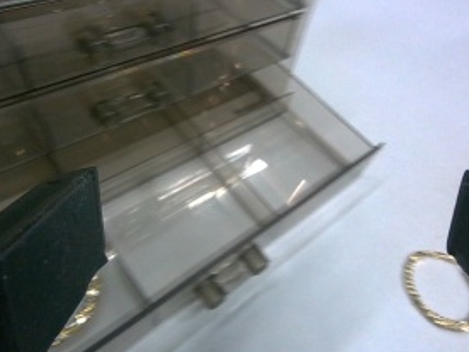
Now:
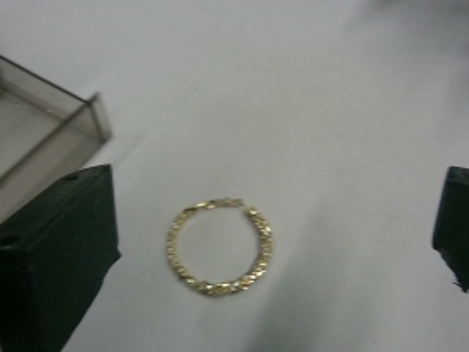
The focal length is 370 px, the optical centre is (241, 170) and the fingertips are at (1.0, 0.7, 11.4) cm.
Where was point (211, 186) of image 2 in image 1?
[436, 240]
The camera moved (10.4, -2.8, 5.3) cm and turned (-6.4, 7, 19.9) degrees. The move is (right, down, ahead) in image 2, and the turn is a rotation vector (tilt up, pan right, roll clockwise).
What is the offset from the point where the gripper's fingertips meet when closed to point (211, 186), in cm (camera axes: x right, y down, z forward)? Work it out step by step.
Match in image 1: (436, 240)
Lens distortion: small
Without the rotation = (436, 240) rotated by (6.4, -7, -19.9) degrees = (386, 138)
Shift in x = 386 − 211 = 175 px
Pixels from centre = 386 − 241 = 145 px
Depth = (focal length × move right − pixels from centre × move ahead) ÷ shift = (370 × 10.4 − 145 × 5.3) ÷ 175 = (3848 − 768.5) ÷ 175 = 3079.5 ÷ 175 = 17.6 cm
Right of the camera = (x − centre x) × depth ÷ focal length = (211 − 241) × 17.6 ÷ 370 = -1.4 cm
Down from the camera = (y − centre y) × depth ÷ focal length = (186 − 170) × 17.6 ÷ 370 = 0.8 cm
From the fingertips = (right, down, depth) − fingertips = (-1.4, 0.8, 17.6) − (1.0, 0.7, 11.4) = (-2.4, 0.1, 6.2) cm
Between the fingers? no
